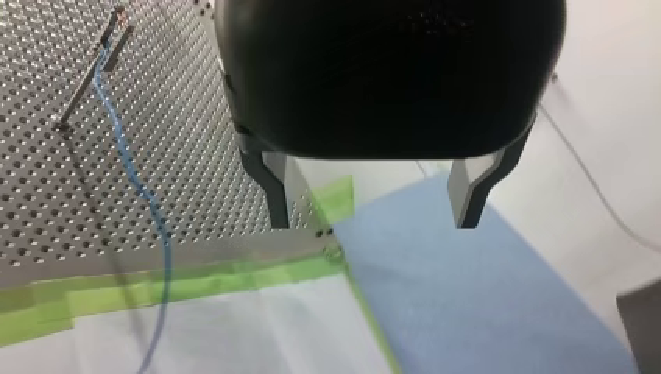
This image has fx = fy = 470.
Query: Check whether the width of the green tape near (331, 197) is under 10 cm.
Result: Yep
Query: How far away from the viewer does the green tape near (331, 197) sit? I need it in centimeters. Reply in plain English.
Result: Along the camera's viewing axis, the green tape near (331, 197) is 84.8 cm out.
